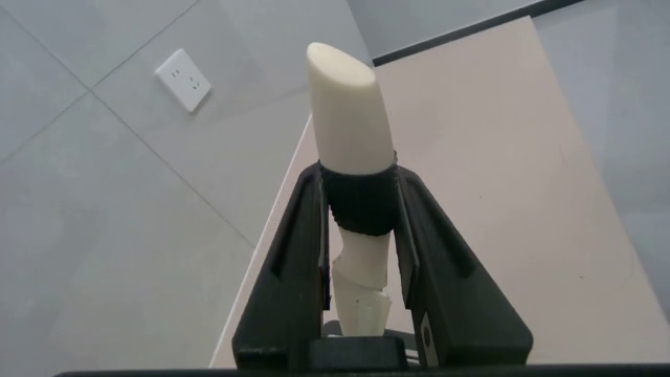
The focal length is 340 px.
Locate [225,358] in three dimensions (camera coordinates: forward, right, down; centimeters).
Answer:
(54.1, -17.3, 26.2)

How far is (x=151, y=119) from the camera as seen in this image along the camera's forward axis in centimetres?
50.8

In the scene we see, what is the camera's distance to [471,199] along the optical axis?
52.7 cm

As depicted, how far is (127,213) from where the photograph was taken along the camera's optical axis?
46.2 centimetres

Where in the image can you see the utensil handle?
[351,106]

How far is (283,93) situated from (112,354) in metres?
0.628

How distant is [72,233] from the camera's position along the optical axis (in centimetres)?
40.0

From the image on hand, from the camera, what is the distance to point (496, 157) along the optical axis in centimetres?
56.2

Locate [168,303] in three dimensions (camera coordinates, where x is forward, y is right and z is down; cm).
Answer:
(49.7, -24.3, 15.9)

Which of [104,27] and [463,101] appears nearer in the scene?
[104,27]

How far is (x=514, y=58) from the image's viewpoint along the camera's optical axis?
72.1 centimetres

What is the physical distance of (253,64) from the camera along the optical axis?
744 millimetres

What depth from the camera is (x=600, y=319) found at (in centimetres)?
34.9

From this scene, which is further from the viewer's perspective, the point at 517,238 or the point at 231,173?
the point at 231,173

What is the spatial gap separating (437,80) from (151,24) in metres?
0.601

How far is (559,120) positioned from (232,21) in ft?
2.121

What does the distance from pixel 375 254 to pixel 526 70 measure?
2.388 ft

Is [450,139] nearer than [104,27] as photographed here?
No
